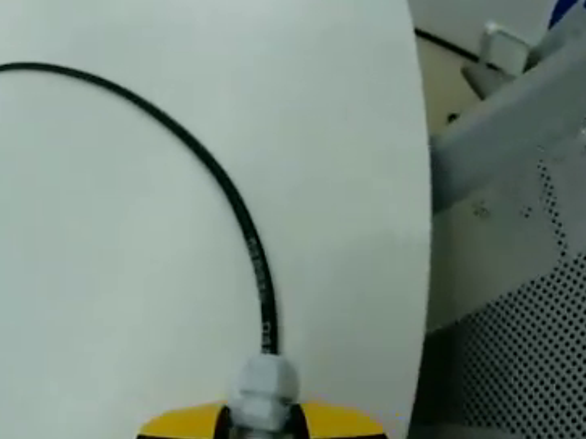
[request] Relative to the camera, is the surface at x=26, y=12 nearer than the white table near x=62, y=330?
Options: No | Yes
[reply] No
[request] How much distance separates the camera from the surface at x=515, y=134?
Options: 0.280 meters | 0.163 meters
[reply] 0.163 meters
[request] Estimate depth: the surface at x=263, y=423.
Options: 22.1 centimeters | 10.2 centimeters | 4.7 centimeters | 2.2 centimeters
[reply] 10.2 centimeters
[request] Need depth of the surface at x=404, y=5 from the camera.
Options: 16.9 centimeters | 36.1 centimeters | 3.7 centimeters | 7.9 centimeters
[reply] 36.1 centimeters
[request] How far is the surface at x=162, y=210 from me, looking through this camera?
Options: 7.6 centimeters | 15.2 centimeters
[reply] 15.2 centimeters
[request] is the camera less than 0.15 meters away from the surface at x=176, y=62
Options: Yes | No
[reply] No
